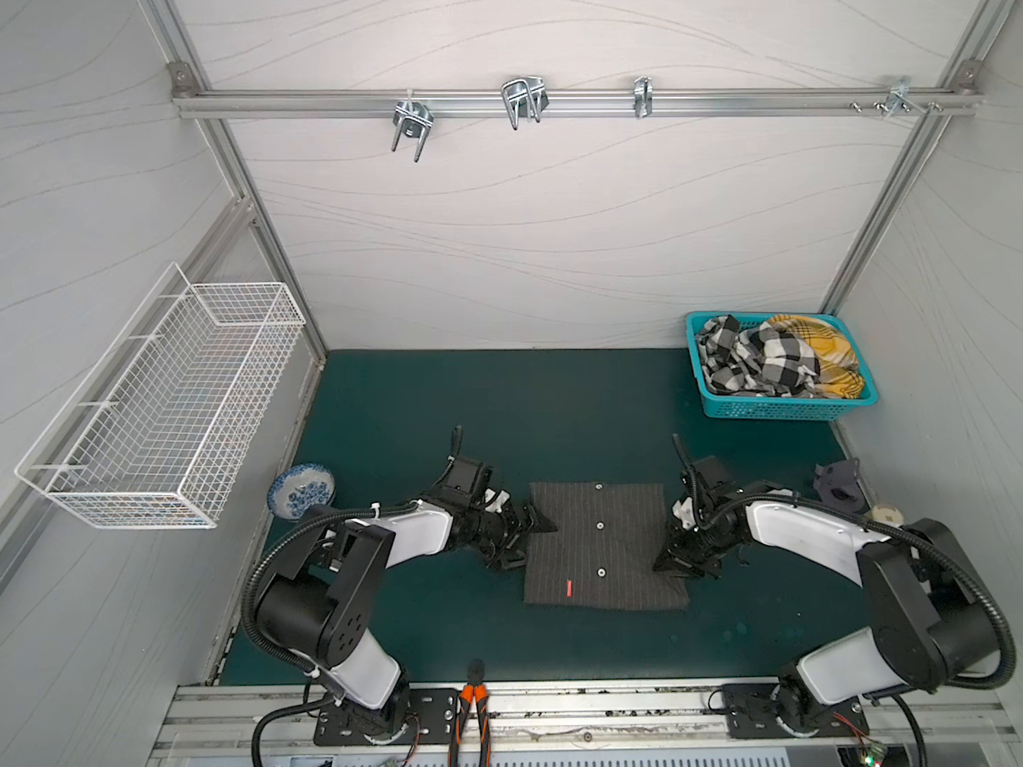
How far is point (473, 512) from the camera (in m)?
0.798
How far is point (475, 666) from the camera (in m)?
0.798
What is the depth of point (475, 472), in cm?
77.3
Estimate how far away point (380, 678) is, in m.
0.615
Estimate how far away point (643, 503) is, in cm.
94.9
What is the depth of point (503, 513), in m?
0.847
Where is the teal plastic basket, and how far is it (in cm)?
(716, 406), 107.0 cm
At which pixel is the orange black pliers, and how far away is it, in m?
(475, 690), 0.765 m
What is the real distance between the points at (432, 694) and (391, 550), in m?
0.383
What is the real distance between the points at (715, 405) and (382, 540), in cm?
77.8
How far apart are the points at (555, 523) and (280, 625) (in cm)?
52.8
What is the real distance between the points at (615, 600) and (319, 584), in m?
0.508
